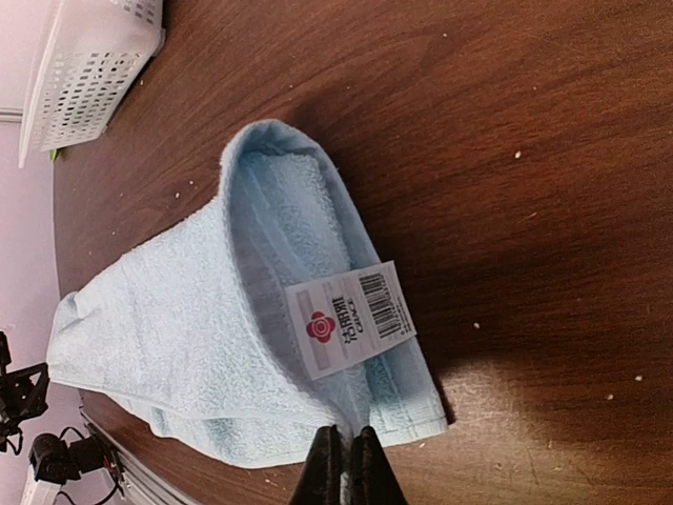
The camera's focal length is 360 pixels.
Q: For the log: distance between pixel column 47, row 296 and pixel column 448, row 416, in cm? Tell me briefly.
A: It's about 86 cm.
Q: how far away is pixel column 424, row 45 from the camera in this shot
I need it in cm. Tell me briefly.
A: 12 cm or so.
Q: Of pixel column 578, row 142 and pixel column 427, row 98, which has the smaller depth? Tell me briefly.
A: I'd say pixel column 578, row 142.
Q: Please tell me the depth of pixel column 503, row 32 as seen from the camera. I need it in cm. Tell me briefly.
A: Estimated at 10 cm.
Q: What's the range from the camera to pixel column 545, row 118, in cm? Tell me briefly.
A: Estimated at 10 cm.
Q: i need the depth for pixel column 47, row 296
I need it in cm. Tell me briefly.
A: About 62 cm from the camera.
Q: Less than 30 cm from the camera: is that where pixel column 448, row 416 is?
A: Yes.
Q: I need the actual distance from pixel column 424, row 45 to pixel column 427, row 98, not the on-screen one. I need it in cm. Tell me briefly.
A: Roughly 2 cm.
